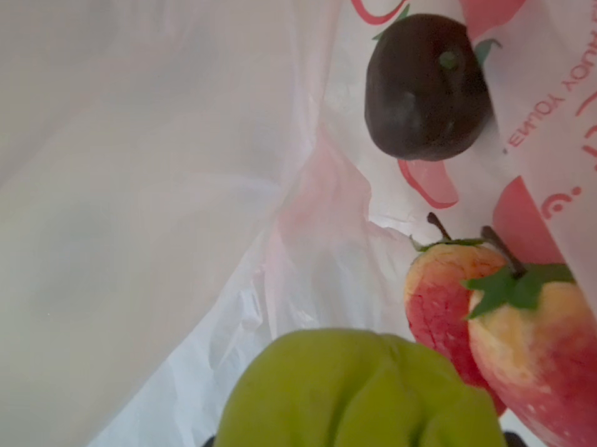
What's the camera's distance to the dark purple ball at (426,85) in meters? That's 0.173 m.
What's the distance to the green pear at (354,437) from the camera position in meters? Approximately 0.074 m.
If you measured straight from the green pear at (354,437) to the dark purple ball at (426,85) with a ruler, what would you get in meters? Best guess: 0.142 m.
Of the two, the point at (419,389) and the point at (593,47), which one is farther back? Looks like the point at (593,47).
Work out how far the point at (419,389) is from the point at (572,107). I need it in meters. ~0.108 m
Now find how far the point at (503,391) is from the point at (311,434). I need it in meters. roughly 0.098 m
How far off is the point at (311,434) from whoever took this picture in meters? That's 0.075 m.
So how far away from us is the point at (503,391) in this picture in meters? About 0.140 m.
